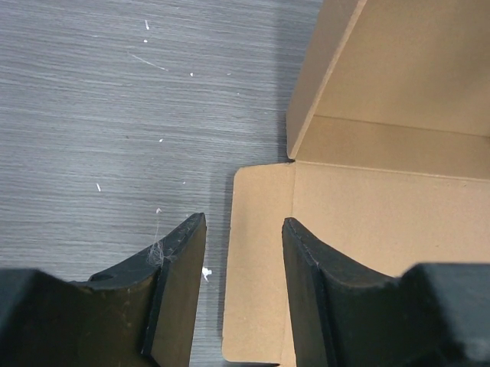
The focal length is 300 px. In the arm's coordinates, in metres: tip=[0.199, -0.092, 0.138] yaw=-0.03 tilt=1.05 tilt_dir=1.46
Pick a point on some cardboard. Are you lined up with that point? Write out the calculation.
Cardboard: pixel (387, 181)
Spot straight below the gripper: (222, 226)
Error right in the image ≈ 0.165 m
Error up in the image ≈ 0.046 m
Image right, in the arm's axes = (cos(yaw), sin(yaw)) = (cos(-0.03), sin(-0.03)) = (1.000, -0.030)
Image up, in the arm's axes = (-sin(yaw), cos(yaw)) = (0.030, 1.000)
Move = error right × image right + error up × image up = 0.165 × (1.000, -0.030) + 0.046 × (0.030, 1.000) = (0.166, 0.041) m
New position = tip + move = (0.199, -0.092) + (0.166, 0.041) = (0.365, -0.051) m
Length of the move = √(0.166² + 0.041²) = 0.171 m
Lined up (within 0.02 m)? 0.171 ≥ 0.02, so no
